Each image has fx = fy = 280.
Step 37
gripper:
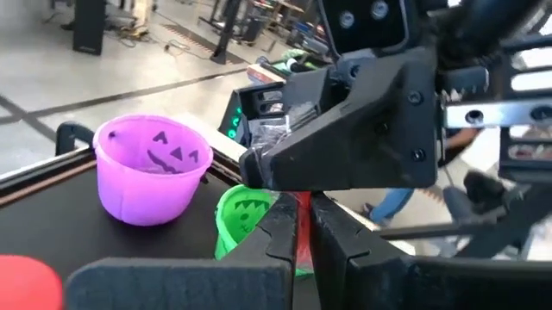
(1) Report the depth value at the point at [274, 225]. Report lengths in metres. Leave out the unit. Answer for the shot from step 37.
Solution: 0.075
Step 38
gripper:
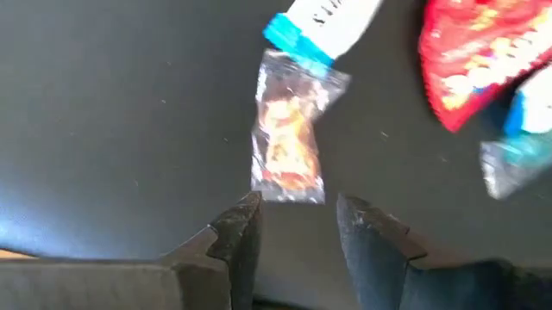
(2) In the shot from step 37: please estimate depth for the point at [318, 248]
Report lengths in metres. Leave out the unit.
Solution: 0.084
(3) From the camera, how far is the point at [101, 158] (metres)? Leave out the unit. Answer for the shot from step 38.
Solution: 0.149
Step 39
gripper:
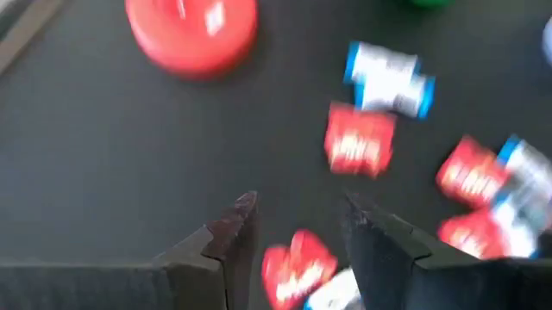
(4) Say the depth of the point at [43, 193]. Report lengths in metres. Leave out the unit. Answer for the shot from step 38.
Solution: 0.155
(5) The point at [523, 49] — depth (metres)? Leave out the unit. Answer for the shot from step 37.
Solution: 0.113
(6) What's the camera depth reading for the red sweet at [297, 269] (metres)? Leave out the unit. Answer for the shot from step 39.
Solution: 0.308
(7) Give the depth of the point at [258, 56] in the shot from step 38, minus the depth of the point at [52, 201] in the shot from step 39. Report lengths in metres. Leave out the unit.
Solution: -0.166
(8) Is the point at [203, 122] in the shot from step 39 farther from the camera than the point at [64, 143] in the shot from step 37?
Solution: No
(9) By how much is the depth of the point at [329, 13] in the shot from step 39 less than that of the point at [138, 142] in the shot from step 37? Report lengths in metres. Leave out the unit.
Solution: 0.159
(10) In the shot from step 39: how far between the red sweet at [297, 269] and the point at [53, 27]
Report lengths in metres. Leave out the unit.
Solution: 0.395
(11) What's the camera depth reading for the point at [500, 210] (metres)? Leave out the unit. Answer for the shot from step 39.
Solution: 0.337
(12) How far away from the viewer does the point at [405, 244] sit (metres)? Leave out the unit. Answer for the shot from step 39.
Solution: 0.066
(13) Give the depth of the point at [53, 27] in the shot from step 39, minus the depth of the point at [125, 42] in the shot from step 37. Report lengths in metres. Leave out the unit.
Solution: -3.110
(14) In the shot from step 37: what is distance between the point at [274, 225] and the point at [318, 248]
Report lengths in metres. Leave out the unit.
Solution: 0.018
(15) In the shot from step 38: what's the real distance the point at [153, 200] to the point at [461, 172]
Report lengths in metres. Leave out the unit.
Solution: 0.188
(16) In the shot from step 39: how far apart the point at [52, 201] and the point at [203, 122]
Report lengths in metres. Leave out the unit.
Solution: 0.185
